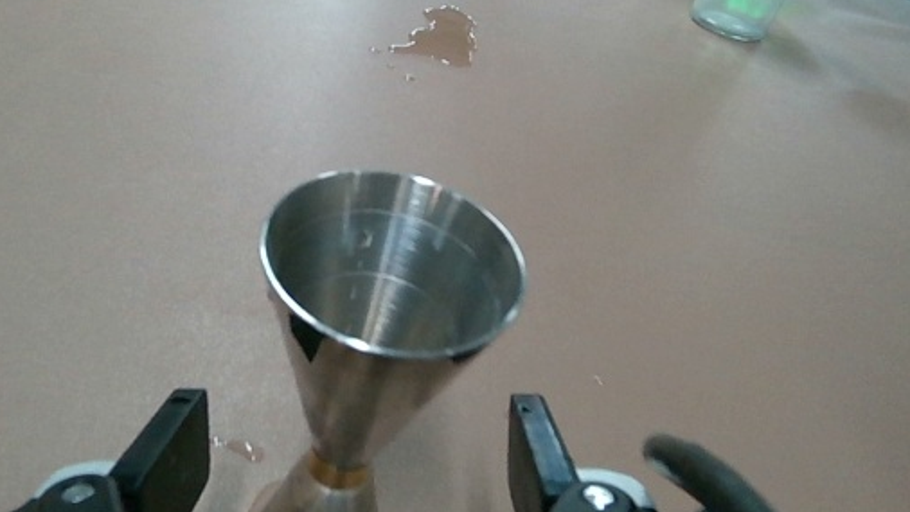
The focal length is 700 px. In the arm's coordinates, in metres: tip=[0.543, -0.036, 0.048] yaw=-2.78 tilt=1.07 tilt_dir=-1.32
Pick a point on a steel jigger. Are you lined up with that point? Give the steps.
Steel jigger: pixel (392, 281)
Spot straight below the gripper: (357, 443)
Gap right in the picture ≈ 0.000 m
Gap up in the picture ≈ 0.006 m
Picture right, in the arm's axes = (cos(yaw), sin(yaw)) = (cos(-2.78), sin(-2.78)) = (-0.935, -0.354)
Picture up, in the arm's axes = (-sin(yaw), cos(yaw)) = (0.354, -0.935)
Move = gap right × picture right + gap up × picture up = 0.000 × (-0.935, -0.354) + 0.006 × (0.354, -0.935) = (0.002, -0.006) m
Target = tip + move = (0.543, -0.036) + (0.002, -0.006) = (0.545, -0.042) m
Distance to move = √(0.002² + (-0.006)²) = 0.006 m
Lined up (within 0.02 m)? 0.006 < 0.02, so yes
